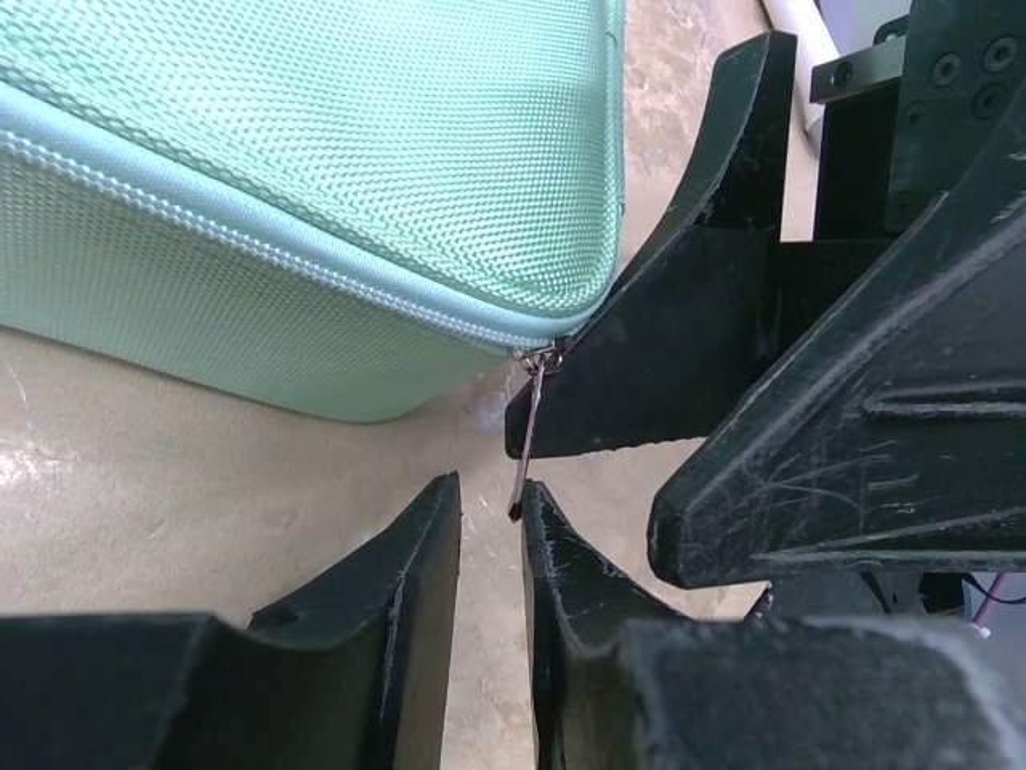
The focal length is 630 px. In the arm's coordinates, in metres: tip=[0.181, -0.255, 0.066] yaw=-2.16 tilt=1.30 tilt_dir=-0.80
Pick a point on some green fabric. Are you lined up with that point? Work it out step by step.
Green fabric: at (443, 135)
Spot straight below the gripper: (488, 493)
Offset right in the image ≈ -0.040 m
Offset up in the image ≈ 0.055 m
Image right, in the arm's axes = (cos(yaw), sin(yaw)) = (cos(-2.16), sin(-2.16)) = (-0.556, -0.831)
Image up, in the arm's axes = (-sin(yaw), cos(yaw)) = (0.831, -0.556)
Move = offset right × image right + offset up × image up = -0.040 × (-0.556, -0.831) + 0.055 × (0.831, -0.556) = (0.068, 0.003) m
Target = tip + move = (0.181, -0.255) + (0.068, 0.003) = (0.249, -0.252) m
Length of the move = √(0.068² + 0.003²) = 0.068 m
Lined up (within 0.02 m)? 0.068 ≥ 0.02, so no
